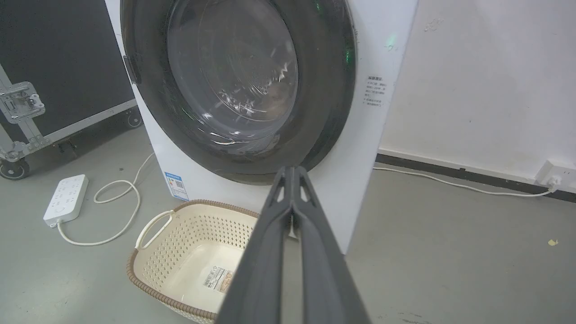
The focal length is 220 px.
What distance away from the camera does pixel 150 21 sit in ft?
1.397

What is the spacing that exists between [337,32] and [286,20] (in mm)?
88

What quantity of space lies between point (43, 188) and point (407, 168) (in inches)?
60.93

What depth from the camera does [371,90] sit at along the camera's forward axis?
0.355 metres

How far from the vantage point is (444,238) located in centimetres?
68.0

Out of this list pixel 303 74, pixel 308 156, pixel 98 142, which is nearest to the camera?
pixel 303 74

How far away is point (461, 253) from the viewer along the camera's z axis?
2.096 ft

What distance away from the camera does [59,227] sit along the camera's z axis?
27.29 inches

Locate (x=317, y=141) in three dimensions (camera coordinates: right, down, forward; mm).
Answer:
(56, -35, 388)

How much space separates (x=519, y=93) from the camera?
69.3 cm

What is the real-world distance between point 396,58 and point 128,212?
2.978ft

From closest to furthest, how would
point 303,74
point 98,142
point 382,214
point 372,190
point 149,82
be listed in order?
point 303,74, point 149,82, point 382,214, point 372,190, point 98,142

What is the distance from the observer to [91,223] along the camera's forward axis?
0.720 meters

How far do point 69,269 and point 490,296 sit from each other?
3.738 feet

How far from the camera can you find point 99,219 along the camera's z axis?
735mm

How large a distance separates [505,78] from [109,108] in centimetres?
166.7

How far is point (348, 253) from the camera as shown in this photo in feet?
2.113

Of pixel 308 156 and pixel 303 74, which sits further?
pixel 308 156

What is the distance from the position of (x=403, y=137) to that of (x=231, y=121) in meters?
0.730

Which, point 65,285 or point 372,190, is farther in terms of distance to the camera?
point 372,190

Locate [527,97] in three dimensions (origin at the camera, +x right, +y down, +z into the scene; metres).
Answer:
(0.807, -0.211, 0.691)

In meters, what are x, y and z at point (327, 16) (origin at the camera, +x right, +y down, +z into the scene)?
(0.054, -0.190, 0.287)

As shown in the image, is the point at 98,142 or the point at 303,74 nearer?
the point at 303,74
